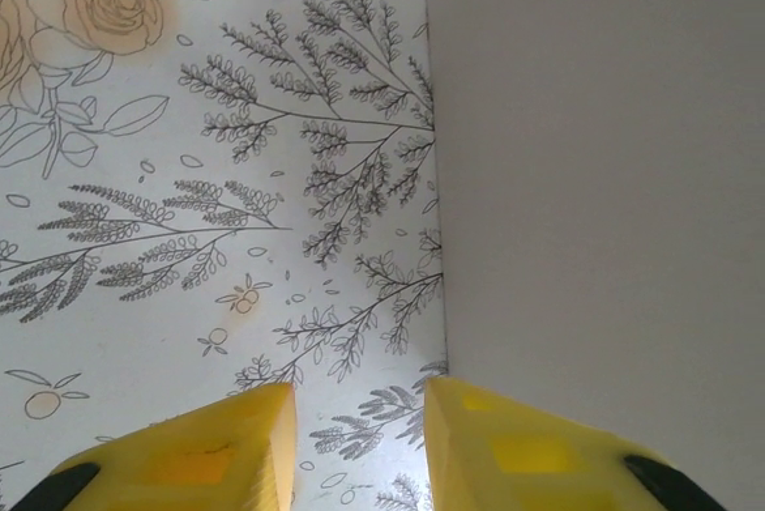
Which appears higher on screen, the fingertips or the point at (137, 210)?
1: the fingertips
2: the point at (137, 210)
2

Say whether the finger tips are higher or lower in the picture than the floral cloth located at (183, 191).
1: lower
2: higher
1

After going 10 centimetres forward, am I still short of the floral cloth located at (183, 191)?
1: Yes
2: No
2

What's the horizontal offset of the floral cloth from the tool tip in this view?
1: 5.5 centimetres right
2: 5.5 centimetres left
2

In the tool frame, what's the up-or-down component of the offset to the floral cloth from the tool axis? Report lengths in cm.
1.0 centimetres up

